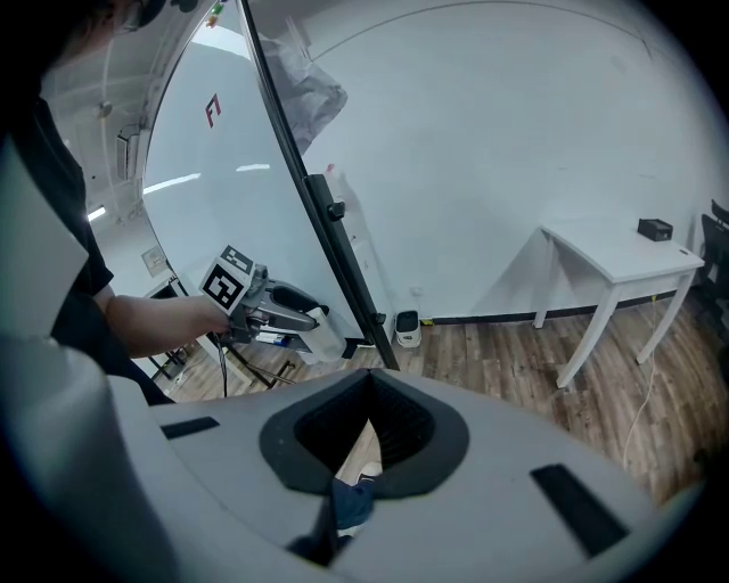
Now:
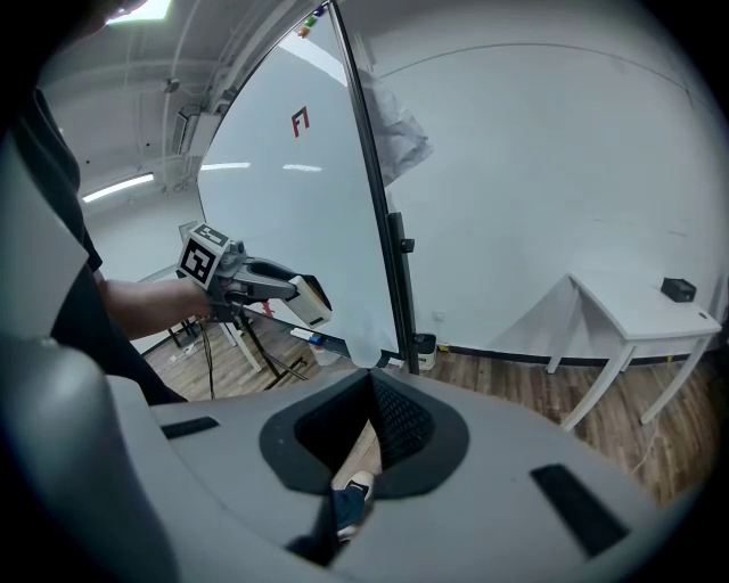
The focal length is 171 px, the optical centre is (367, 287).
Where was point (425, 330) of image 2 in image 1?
[405, 308]
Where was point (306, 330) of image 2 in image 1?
[271, 333]
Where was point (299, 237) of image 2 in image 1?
[233, 233]
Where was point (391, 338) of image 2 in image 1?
[352, 324]
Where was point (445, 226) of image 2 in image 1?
[405, 197]
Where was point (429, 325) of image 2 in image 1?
[409, 301]
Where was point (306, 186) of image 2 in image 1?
[227, 174]
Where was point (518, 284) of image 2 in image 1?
[490, 244]
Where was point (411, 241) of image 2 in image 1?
[340, 205]
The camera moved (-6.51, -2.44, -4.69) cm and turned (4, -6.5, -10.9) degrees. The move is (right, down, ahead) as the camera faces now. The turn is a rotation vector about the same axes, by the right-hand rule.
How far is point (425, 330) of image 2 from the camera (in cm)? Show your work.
Match in image 1: (405, 308)
Lens distortion: small
Without the rotation = (405, 308) rotated by (-4, 6.5, 10.9) degrees = (420, 330)
Shift in x = 420 - 425 = -5 px, too small to triangulate
Estimated depth ~ 142.0 cm
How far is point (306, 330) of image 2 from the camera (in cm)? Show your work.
Match in image 1: (271, 333)
Lens distortion: too large to triangulate
Estimated depth ~ 57.7 cm
